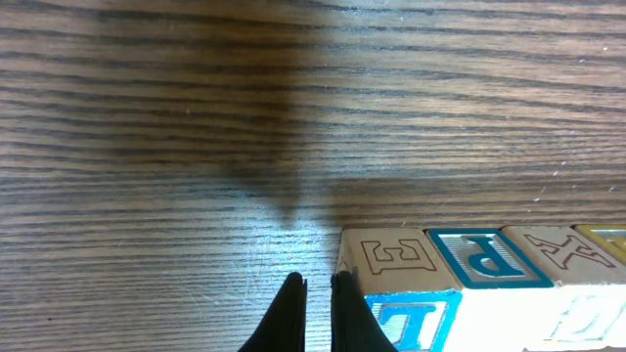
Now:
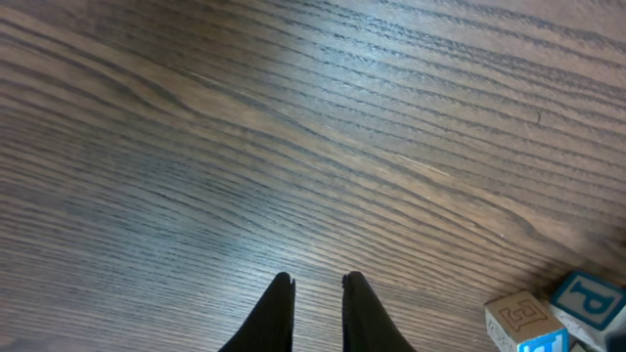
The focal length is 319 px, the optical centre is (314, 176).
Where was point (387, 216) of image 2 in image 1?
[20, 24]
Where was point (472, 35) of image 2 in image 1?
out of view
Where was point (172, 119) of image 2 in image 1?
out of view
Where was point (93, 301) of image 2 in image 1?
out of view
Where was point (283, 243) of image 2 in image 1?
out of view
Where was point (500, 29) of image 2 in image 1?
out of view
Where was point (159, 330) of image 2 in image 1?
out of view
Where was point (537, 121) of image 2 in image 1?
out of view
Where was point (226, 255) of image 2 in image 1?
out of view
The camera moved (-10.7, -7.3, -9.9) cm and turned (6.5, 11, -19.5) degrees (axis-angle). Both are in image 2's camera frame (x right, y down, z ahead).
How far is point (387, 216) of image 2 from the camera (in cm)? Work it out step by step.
Match in image 1: (20, 24)
Lens distortion: small
Corrected for the turn = (20, 24) rotated by (-6.5, -11, 19.5) degrees = (-11, -69)
Parallax in x = -11 − 387 = -398 px
Pixels from centre = -11 − 314 = -325 px
Depth = (focal length × move right − pixels from centre × move ahead) / parallax = (319 × (-10.7) − (-325) × (-9.9)) / (-398) = (-3413.3 − 3217.5) / (-398) = -6630.8 / (-398) = 16.7 cm
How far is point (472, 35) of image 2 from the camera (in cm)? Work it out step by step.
Match in image 1: out of view, so can't triangulate
Depth ≈ 13.6 cm
